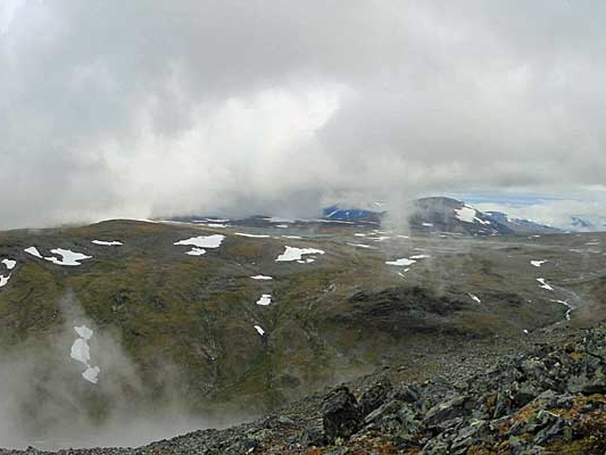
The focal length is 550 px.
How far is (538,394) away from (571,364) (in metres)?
4.06

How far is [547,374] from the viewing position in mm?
26901

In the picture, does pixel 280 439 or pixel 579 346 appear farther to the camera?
pixel 280 439

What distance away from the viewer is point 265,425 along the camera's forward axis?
51.1 metres

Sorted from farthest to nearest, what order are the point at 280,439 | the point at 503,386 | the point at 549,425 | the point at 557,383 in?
the point at 280,439 > the point at 503,386 > the point at 557,383 > the point at 549,425

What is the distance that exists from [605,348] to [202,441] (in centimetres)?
3764

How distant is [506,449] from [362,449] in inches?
337

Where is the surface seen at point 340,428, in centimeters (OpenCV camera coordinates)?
(221, 1181, 3232)

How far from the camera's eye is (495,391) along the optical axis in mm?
29147

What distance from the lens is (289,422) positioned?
5091 centimetres

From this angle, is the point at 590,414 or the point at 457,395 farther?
the point at 457,395

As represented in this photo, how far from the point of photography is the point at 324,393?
74.6 meters

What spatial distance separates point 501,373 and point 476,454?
19442 mm

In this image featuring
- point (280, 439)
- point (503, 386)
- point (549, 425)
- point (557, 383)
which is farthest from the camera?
point (280, 439)

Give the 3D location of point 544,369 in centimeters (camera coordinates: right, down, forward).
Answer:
(1231, 722, 2806)

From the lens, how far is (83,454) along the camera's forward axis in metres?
49.7

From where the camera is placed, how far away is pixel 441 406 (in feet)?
90.4

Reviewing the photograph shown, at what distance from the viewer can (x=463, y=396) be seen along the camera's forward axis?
92.1 feet

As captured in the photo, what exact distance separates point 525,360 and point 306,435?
14.2 m

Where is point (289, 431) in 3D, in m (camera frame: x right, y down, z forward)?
(-1.15, 17.26, 46.44)

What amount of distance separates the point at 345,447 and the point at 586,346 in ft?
46.3

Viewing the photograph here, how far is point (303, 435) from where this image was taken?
35.3 m
